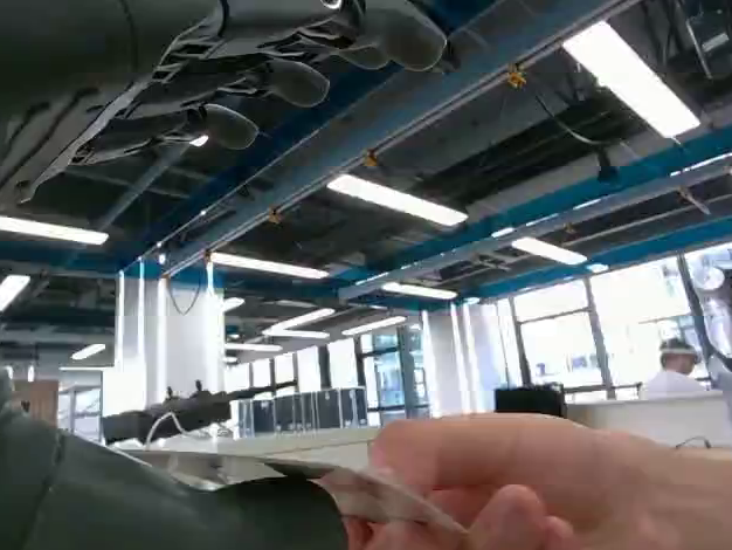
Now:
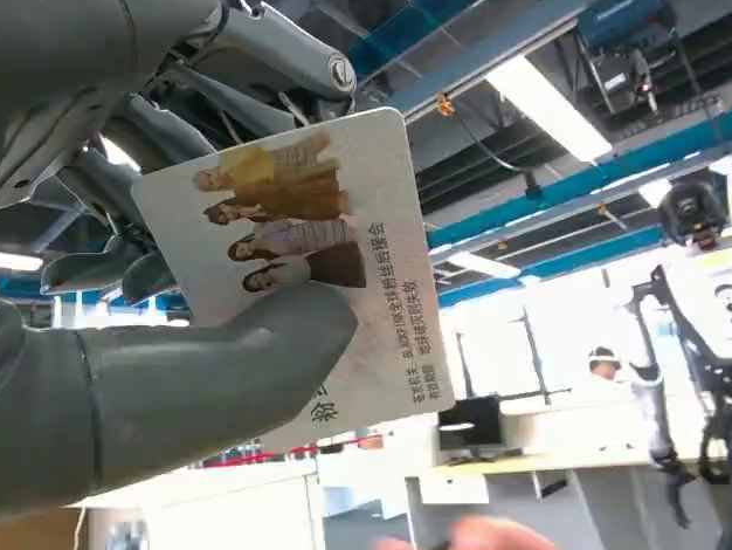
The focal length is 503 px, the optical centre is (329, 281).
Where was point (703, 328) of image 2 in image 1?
out of view
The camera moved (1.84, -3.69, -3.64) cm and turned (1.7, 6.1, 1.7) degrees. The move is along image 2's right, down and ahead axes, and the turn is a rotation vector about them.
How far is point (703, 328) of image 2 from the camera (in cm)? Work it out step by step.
In image 1: out of view, so can't triangulate
Depth by eye ≈ 130.8 cm
